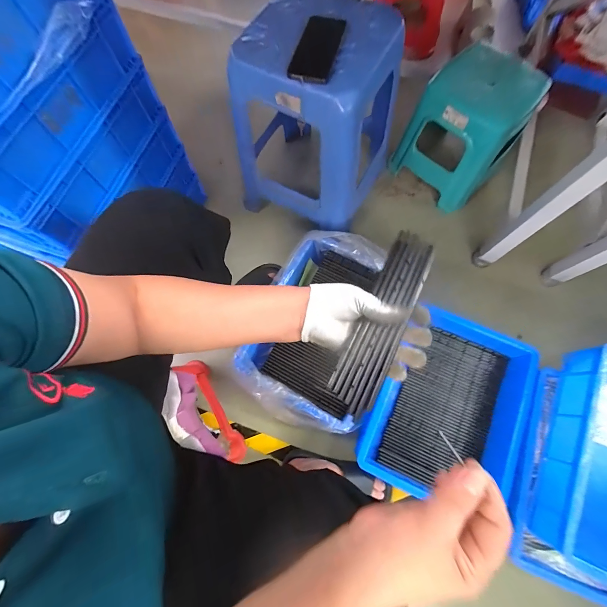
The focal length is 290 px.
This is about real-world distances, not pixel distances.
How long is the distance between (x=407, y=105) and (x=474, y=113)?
38.0 centimetres

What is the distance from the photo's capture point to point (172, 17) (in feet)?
3.366

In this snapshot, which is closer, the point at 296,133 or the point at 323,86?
the point at 323,86

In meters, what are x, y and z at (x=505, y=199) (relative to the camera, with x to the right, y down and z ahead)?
(0.574, -0.294, 0.836)

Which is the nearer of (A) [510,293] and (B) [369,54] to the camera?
(B) [369,54]

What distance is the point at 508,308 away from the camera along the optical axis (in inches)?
35.16

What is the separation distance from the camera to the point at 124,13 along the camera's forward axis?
103.2 centimetres

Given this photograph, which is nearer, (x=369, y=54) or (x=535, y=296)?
(x=369, y=54)

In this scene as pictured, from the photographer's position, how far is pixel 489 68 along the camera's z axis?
673 millimetres

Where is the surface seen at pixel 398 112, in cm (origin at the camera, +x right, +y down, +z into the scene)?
(33.3, -66.9, 103.1)

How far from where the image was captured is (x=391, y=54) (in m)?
0.580

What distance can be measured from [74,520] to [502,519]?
0.920ft

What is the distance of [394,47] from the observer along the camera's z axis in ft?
1.913

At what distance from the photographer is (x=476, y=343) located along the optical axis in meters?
0.776

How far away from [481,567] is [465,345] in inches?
25.76

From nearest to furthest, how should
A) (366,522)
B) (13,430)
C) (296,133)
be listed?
(13,430)
(366,522)
(296,133)

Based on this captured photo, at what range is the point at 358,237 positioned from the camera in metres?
0.789

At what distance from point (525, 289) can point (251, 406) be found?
0.854 m

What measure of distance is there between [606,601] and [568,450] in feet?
0.966

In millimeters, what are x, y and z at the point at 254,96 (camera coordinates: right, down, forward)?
(-98, -413, 589)

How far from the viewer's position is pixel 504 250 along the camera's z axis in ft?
2.539

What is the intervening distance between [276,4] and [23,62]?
17.89 inches

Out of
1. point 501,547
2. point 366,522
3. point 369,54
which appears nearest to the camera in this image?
point 501,547
